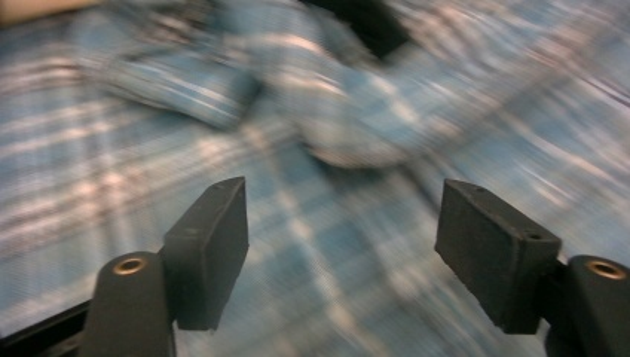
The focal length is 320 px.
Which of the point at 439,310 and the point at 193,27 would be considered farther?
the point at 193,27

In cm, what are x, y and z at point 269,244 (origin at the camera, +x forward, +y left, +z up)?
(12.8, 1.8, -2.6)

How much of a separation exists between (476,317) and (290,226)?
0.075m

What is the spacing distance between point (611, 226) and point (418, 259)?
0.260 ft

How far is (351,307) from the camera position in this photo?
0.116 m

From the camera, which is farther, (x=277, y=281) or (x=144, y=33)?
(x=144, y=33)

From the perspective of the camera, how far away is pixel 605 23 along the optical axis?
20.3cm

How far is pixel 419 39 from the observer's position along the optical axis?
0.191 m

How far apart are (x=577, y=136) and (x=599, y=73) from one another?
0.055 m

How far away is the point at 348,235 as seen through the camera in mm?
130

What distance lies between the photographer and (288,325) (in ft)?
0.371

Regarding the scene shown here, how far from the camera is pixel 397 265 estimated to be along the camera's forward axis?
12.3cm

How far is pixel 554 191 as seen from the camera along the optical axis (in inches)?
5.37

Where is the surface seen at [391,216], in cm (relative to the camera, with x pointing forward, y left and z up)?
(13.3, -3.2, -1.6)

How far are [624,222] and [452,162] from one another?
69 millimetres

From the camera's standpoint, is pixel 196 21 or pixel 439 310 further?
pixel 196 21

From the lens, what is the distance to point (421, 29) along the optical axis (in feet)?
0.645

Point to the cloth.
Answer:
(297, 112)
